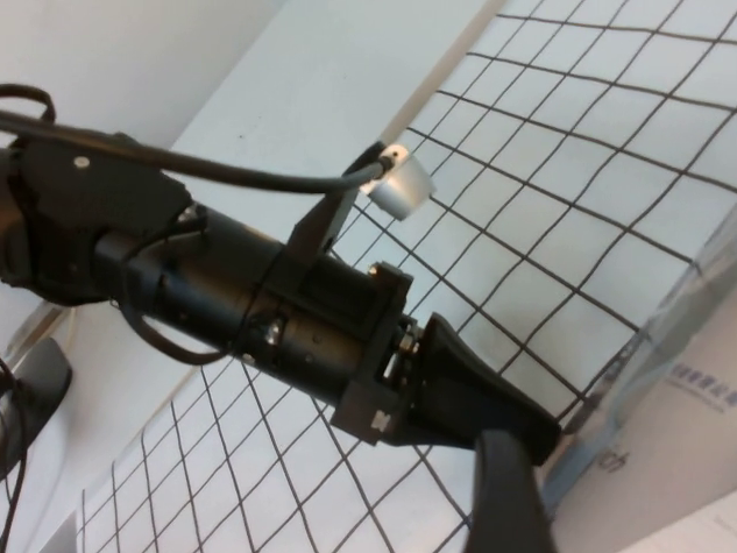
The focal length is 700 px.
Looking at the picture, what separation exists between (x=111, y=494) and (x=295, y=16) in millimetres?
739

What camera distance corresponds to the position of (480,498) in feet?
0.30

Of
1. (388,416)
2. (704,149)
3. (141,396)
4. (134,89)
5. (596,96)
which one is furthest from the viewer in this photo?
(134,89)

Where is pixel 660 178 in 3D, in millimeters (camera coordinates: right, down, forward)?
(153, -51, 375)

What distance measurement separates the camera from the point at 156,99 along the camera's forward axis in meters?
1.11

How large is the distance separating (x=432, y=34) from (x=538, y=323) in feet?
1.32

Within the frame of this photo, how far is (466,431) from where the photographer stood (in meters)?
0.30

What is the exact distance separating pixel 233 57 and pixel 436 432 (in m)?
0.94

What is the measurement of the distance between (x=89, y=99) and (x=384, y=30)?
0.53 m

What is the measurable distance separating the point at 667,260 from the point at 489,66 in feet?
0.95

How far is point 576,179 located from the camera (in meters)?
0.42

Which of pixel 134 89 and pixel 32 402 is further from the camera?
pixel 134 89

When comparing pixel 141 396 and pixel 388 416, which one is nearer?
pixel 388 416

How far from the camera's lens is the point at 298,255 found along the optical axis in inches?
11.27

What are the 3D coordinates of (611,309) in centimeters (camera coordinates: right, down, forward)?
(11.8, 1.6, 34.5)

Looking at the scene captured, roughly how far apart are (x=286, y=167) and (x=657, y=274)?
0.48m

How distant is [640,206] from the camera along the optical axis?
373 millimetres

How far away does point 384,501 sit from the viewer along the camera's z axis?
15.37 inches

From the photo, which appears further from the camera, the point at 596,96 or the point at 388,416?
the point at 596,96

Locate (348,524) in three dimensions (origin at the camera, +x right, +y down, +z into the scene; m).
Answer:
(-0.011, 0.141, 0.399)

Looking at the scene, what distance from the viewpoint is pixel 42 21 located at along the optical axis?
0.99 m

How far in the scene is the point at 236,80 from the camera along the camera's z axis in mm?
1086

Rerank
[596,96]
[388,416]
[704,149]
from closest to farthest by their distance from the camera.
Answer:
[388,416]
[704,149]
[596,96]
